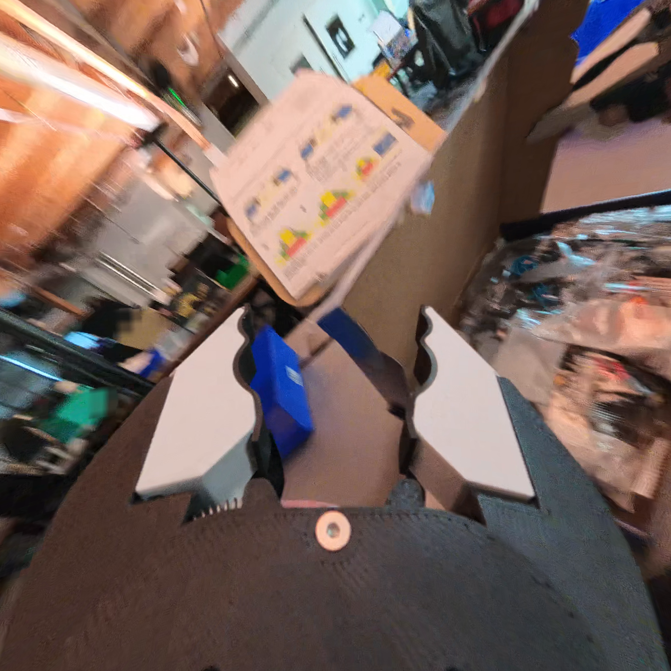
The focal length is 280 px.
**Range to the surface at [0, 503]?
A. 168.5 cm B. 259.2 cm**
A

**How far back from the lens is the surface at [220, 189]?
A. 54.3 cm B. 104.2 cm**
A

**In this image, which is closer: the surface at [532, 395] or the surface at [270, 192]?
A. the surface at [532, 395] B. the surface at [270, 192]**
A

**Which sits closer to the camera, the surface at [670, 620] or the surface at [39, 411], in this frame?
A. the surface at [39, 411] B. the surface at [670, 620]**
B

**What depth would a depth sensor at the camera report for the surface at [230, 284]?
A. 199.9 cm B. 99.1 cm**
A

